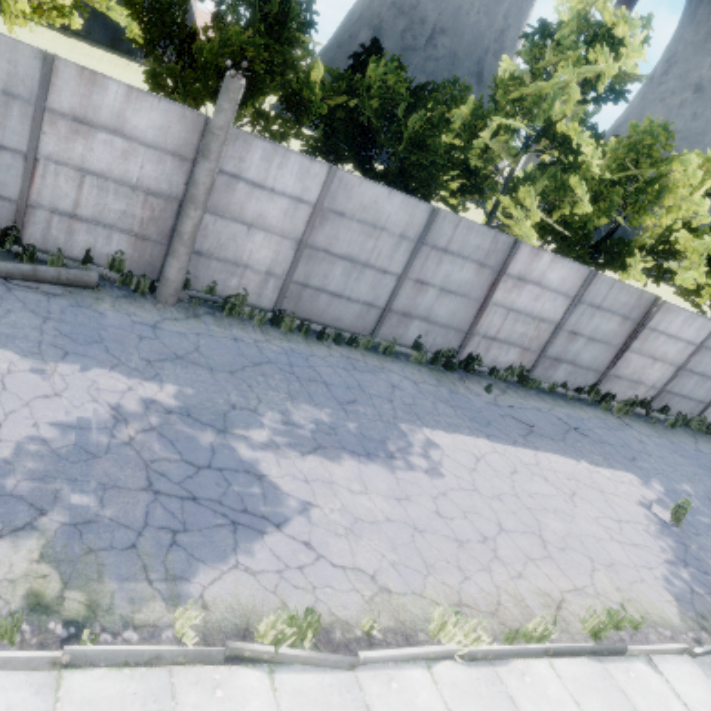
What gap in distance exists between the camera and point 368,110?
15.2 m

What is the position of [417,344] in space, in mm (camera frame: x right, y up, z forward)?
(1651, 264, 16444)

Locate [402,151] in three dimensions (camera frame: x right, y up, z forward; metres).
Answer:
(1.21, 5.50, 16.26)

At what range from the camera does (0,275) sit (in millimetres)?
9935

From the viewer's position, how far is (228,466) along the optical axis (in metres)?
8.26

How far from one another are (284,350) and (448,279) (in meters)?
5.44

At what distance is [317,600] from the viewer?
678cm

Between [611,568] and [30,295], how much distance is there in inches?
451

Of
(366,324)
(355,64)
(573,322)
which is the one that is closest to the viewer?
(366,324)

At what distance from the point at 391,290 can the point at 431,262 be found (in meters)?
1.27

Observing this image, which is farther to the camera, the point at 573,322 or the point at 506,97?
the point at 573,322

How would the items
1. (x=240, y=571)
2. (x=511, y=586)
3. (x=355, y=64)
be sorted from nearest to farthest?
1. (x=240, y=571)
2. (x=511, y=586)
3. (x=355, y=64)

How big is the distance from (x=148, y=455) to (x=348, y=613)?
335 centimetres

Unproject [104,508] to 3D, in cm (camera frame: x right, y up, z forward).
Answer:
(-296, -181, 654)

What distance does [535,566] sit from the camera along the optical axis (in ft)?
31.3

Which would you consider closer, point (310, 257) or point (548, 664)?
point (548, 664)

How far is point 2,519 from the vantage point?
19.0ft

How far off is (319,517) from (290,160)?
800 cm

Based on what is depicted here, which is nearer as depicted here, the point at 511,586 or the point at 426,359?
the point at 511,586

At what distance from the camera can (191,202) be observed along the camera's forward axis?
11.3 metres

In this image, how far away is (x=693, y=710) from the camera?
8.09 m

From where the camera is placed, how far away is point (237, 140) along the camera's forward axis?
12.1 m

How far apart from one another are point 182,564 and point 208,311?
7396 millimetres
